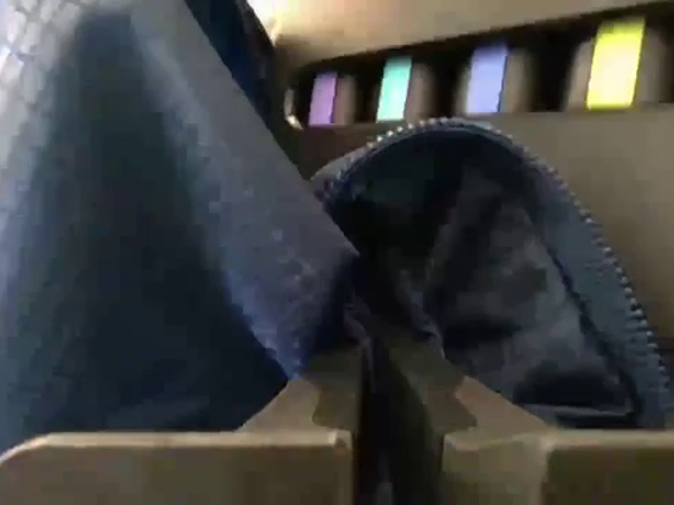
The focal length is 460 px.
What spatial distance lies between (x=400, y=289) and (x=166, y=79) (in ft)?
0.217

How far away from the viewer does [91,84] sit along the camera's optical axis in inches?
3.16

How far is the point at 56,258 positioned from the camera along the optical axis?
8.6 centimetres

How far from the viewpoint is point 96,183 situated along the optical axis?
8.5cm

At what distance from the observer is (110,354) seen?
3.71 inches

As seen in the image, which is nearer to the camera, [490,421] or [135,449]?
[135,449]

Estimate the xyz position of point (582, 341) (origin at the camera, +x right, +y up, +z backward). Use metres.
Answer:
(0.052, -0.019, -0.097)

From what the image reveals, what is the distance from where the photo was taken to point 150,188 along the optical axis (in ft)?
0.289

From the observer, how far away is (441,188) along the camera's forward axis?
0.108 metres

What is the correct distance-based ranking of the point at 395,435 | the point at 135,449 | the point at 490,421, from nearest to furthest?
1. the point at 135,449
2. the point at 490,421
3. the point at 395,435

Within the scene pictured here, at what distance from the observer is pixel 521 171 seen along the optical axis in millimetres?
100

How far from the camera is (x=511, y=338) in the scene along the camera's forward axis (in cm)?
10.2

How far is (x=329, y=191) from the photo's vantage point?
3.86 inches

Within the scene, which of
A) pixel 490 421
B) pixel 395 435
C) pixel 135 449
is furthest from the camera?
pixel 395 435

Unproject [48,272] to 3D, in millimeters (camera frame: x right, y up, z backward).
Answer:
(-56, -4, -86)

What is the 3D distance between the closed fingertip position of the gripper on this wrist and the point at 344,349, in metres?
0.025

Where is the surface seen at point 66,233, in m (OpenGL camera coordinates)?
(-0.052, 0.004, -0.086)

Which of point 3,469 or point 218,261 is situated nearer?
point 3,469

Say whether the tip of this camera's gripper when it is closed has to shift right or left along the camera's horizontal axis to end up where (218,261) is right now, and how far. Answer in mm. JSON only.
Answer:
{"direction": "left", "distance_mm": 31}

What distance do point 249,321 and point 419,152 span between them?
52mm

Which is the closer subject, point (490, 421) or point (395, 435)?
point (490, 421)

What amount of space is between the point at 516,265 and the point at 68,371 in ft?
0.323

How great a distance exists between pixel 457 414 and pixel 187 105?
2.74 inches

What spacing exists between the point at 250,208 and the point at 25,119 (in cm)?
4.2

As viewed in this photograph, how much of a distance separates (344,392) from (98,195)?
6.0 cm

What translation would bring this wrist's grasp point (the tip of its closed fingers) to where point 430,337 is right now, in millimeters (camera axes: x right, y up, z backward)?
(14, 0, 3)
